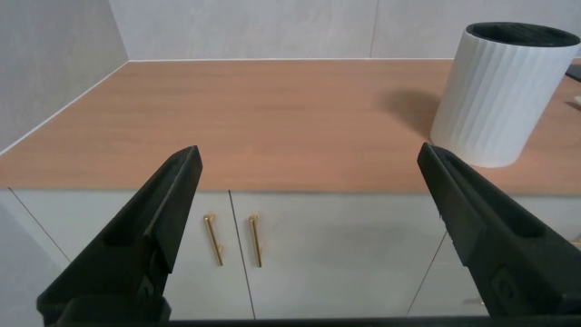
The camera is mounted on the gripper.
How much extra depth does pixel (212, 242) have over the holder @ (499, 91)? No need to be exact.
13 centimeters
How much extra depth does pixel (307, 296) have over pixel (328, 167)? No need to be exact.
23 centimeters
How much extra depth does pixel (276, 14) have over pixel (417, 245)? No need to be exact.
28 centimeters
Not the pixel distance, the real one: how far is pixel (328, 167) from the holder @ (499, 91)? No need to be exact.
28 centimeters
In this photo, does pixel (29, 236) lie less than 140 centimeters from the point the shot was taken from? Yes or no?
yes
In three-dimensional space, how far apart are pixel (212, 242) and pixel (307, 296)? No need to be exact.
33 centimeters
